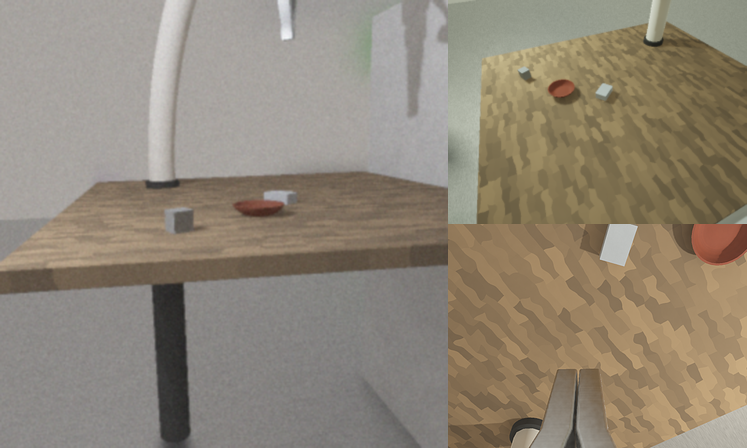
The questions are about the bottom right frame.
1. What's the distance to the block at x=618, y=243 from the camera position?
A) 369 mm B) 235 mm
A)
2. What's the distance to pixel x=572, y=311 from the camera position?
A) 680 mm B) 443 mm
B)
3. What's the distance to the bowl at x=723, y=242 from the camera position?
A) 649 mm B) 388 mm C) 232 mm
B)
